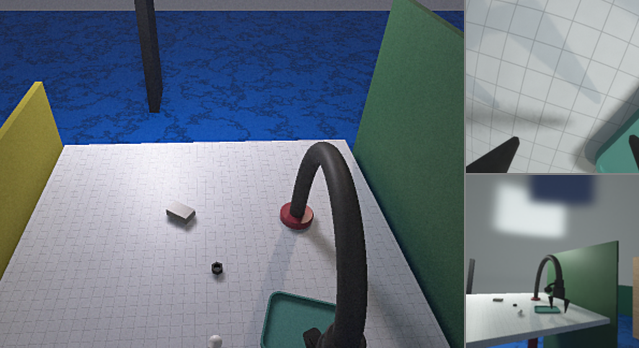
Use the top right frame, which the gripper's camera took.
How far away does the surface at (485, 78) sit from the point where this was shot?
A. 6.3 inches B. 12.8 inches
A
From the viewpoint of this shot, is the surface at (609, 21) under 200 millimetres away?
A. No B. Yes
B
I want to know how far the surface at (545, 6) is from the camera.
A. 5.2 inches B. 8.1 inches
A
